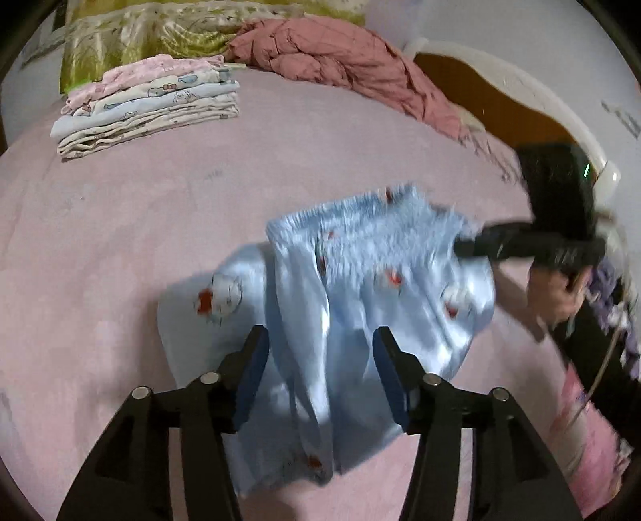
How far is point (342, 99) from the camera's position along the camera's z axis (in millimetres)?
612

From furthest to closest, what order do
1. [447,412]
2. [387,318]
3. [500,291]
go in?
[500,291]
[387,318]
[447,412]

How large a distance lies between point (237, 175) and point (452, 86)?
1446 millimetres

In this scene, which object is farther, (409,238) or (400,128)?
(400,128)

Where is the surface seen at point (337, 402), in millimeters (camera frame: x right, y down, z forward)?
(8, 62, 102)

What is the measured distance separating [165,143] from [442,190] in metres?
0.444

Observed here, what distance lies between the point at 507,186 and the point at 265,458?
92.8cm

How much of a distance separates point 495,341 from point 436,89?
105.5cm

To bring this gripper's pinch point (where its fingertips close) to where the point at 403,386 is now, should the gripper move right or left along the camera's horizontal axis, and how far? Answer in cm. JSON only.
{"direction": "right", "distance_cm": 2.8}

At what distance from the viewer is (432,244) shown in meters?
0.151

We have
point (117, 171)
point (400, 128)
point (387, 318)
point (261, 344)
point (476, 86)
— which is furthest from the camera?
point (476, 86)

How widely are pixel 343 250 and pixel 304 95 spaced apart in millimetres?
599

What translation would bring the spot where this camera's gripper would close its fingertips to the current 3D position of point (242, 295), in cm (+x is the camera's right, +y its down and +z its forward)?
(-4.2, -1.9, 0.1)

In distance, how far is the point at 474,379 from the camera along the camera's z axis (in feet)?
0.538

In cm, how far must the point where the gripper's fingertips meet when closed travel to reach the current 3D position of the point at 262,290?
3.9

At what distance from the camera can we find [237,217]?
0.678 ft

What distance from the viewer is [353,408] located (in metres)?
0.100

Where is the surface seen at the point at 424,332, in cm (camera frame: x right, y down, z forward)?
(5.7, 3.5, 12.2)

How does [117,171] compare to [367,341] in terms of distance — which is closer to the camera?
[367,341]

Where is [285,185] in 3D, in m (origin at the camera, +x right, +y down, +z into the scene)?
(-0.037, -0.089, 0.255)

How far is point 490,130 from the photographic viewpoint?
2.971ft

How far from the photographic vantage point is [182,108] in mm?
286

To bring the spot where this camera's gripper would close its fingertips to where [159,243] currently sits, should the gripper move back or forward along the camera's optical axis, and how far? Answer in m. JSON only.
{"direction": "forward", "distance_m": 0.036}

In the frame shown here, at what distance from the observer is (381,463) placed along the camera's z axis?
111mm

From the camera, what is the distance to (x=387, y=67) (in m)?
0.708

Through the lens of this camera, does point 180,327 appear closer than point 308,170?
Yes

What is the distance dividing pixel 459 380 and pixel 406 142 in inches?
20.07
